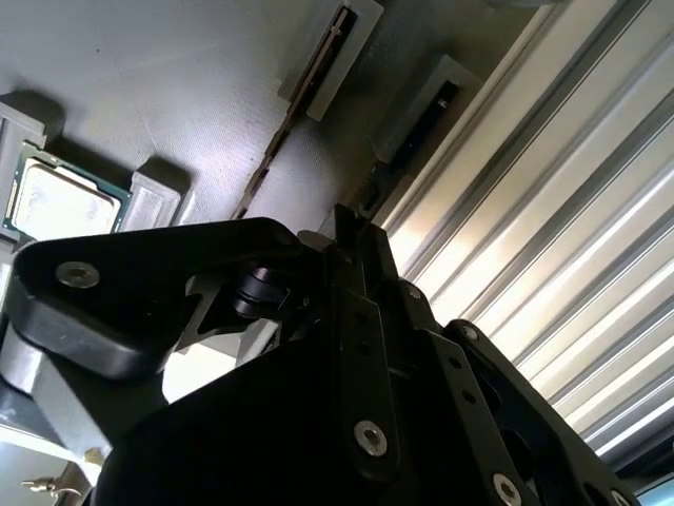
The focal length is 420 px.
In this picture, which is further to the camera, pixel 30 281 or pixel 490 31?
pixel 490 31

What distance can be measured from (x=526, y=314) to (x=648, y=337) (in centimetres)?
6.8

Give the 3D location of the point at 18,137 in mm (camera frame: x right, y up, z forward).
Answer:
(-107, 38, 138)

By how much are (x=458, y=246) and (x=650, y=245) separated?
0.282 feet

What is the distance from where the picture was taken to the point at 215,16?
130mm

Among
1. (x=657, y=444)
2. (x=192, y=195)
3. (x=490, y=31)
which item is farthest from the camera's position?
(x=657, y=444)

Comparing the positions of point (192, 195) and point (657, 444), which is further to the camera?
point (657, 444)

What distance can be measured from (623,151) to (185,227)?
16.4 cm

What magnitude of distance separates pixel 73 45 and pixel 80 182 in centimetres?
4.4

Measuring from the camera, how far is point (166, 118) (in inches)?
5.71

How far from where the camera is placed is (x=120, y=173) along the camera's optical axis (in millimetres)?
154

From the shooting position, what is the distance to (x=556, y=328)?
204mm

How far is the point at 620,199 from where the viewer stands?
0.17 m

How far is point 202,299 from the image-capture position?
0.312 ft

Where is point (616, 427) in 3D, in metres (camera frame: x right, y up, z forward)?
(0.166, -0.103, 0.243)

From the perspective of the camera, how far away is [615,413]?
0.24m

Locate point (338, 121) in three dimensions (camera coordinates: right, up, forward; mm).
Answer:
(1, 46, 148)

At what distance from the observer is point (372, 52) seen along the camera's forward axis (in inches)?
5.39

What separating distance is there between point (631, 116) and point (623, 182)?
2.7 cm

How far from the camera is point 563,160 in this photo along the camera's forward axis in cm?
16.2

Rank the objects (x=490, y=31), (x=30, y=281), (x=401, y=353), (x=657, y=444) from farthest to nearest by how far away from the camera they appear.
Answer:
(x=657, y=444), (x=490, y=31), (x=401, y=353), (x=30, y=281)

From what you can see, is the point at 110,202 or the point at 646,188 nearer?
the point at 110,202

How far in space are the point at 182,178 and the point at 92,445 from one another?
0.11 metres
